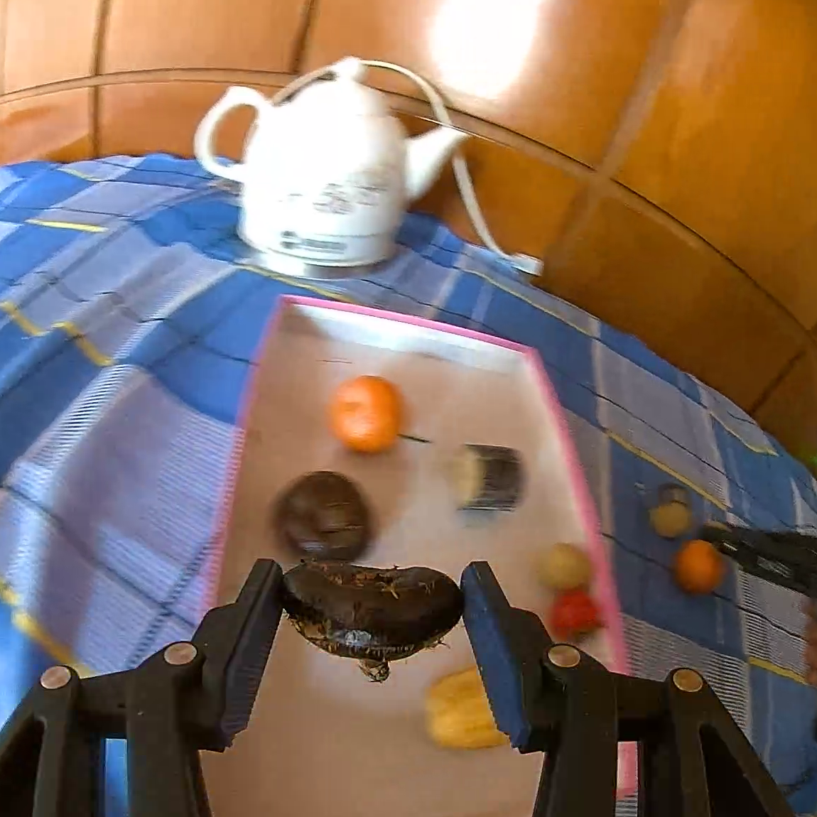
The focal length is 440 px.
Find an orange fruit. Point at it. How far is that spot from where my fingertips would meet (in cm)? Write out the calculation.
Where the fingertips would meet: at (369, 568), depth ~ 13.1 cm
Orange fruit: at (367, 403), depth ~ 22.1 cm
Ahead = object depth - fingertip depth = 22.1 - 13.1 = 9.0 cm
Right of the fingertips ~ -0.1 cm
Down from the fingertips ~ -6.1 cm
Straight-line distance = sqrt(ahead**2 + right**2 + down**2) = sqrt(9.0**2 + (-0.1)**2 + (-6.1)**2) = 10.9 cm
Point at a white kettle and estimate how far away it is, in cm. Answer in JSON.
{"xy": [328, 172], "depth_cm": 28.8}
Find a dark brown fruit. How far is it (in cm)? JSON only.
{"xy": [371, 615], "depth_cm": 9.7}
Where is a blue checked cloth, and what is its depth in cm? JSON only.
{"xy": [32, 358], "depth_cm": 21.2}
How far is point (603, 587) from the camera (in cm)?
19.6
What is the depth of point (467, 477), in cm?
22.4
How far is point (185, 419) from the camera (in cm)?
23.3
